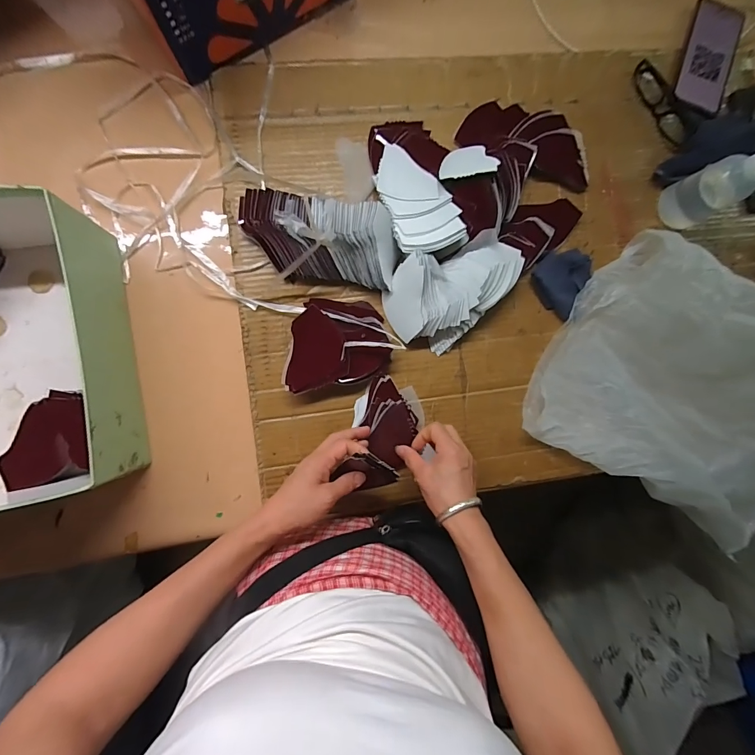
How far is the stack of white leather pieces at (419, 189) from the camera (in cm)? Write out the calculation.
Opposite edges: (379, 133), (424, 252)
True size ≈ 16.5 cm
Apparent size = √((424 − 379)² + (252 − 133)²) = 127 px
Focal length ≈ 370 px
Distance from the camera = focal length × true size / apparent size = 370 × 16.5 / 127 = 48.1 cm
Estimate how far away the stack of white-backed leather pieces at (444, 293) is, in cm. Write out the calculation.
Opposite edges: (396, 334), (496, 236)
True size ≈ 18.3 cm
Apparent size = √((496 − 396)² + (334 − 236)²) = 140 px
Distance from the camera = focal length × true size / apparent size = 370 × 18.3 / 140 = 48.4 cm
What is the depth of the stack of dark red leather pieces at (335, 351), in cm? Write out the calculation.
Opposite edges: (292, 345), (400, 345)
True size ≈ 13.8 cm
Apparent size = 400 − 292 = 108 px
Distance from the camera = focal length × true size / apparent size = 370 × 13.8 / 108 = 47.3 cm
